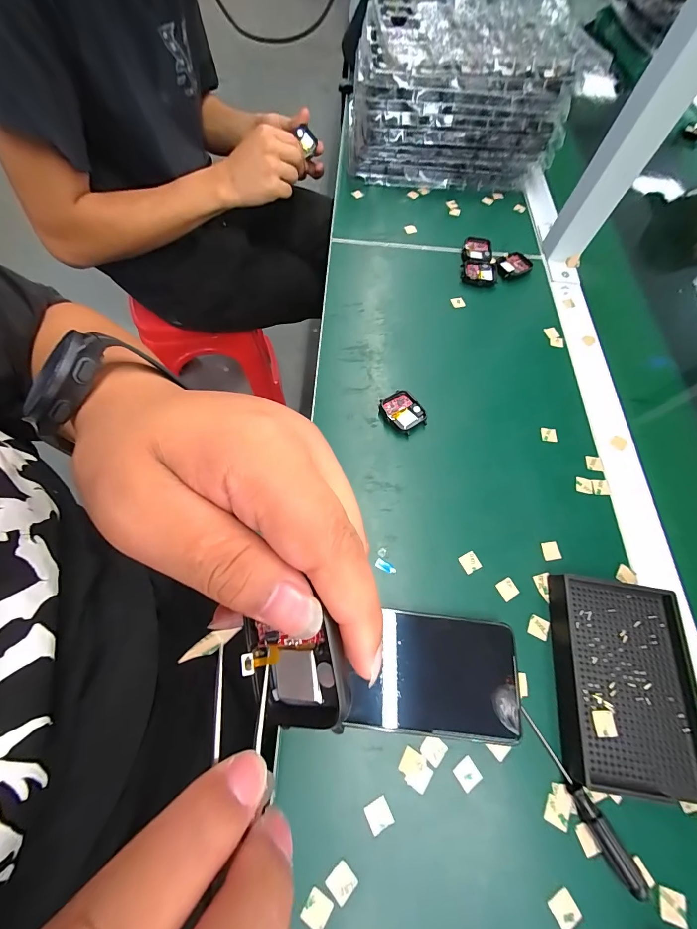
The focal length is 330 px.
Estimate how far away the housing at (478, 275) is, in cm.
43.7
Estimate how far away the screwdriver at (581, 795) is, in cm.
22.4
